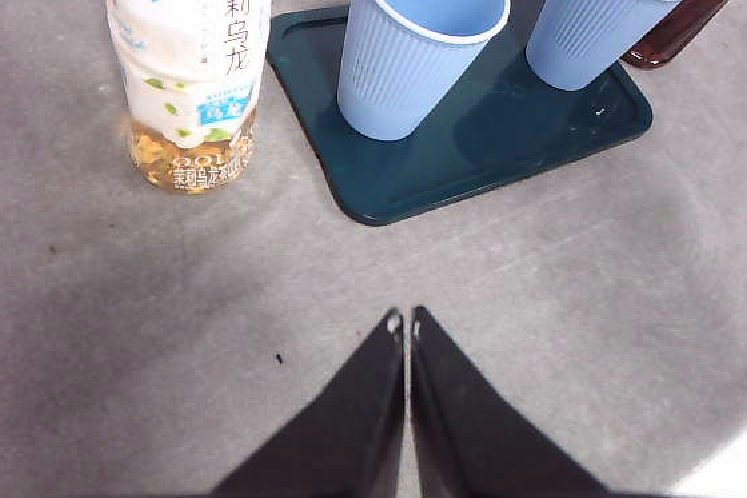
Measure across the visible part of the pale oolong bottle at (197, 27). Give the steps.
Physical size ≈ 6.1 cm
Edges: (108, 27), (268, 27)
Apparent size = 268 − 108 = 160 px
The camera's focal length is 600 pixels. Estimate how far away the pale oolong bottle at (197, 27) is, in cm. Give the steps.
Depth = focal length × physical size ÷ apparent size = 600 × 6.1 ÷ 160 = 22.9 cm
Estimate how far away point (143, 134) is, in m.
0.29
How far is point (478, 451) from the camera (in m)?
0.07
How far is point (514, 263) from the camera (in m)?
0.37
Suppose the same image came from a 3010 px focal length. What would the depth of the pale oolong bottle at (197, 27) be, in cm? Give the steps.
Depth = focal length × physical size ÷ apparent size = 3010 × 6.1 ÷ 160 = 114.8 cm
